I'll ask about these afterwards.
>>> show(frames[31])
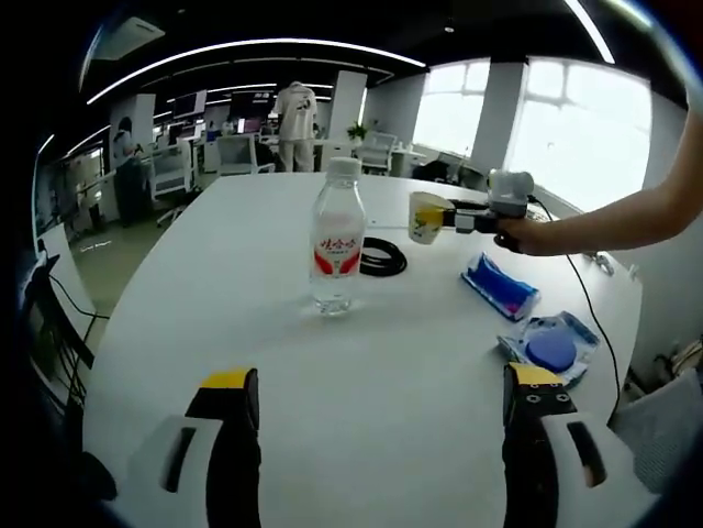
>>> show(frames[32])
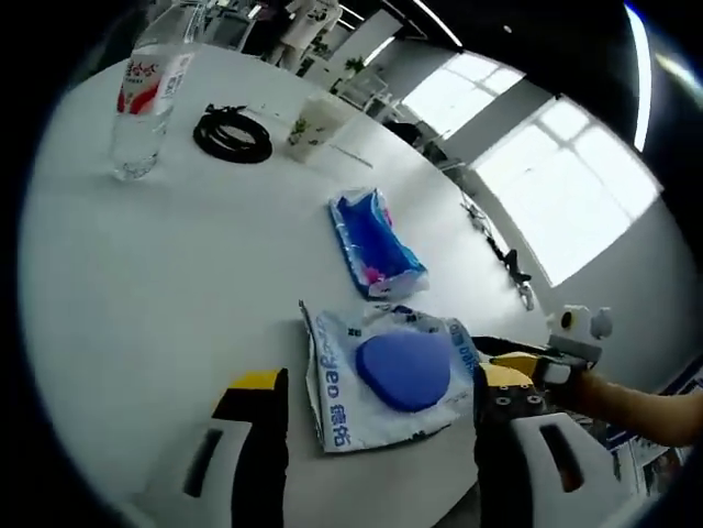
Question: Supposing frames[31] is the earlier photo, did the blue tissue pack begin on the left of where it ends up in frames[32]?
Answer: no

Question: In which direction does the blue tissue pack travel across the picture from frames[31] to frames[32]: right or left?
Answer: left

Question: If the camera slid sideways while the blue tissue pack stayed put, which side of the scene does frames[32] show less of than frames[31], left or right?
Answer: left

